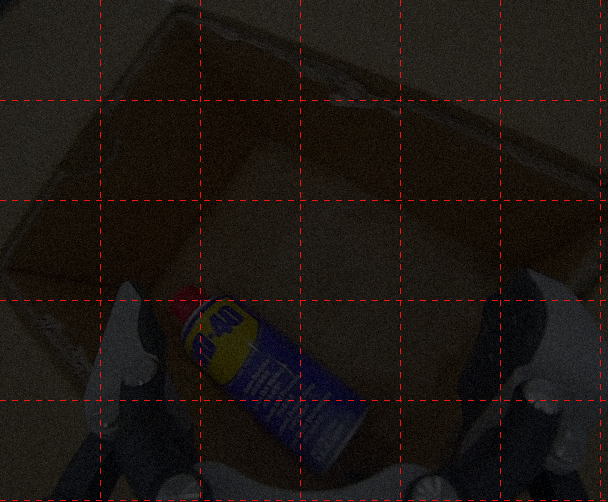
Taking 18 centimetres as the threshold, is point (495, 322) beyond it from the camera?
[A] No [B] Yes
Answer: A
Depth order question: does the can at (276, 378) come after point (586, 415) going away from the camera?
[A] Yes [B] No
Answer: A
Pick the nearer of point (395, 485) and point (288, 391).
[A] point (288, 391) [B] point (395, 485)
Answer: B
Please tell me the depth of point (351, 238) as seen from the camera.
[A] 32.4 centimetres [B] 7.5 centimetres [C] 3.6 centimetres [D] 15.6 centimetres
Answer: A
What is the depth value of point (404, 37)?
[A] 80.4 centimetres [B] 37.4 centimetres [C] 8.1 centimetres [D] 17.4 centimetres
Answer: D
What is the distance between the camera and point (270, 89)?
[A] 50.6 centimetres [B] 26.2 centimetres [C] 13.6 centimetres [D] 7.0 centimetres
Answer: B
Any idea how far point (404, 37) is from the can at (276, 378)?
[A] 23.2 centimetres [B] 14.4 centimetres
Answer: A
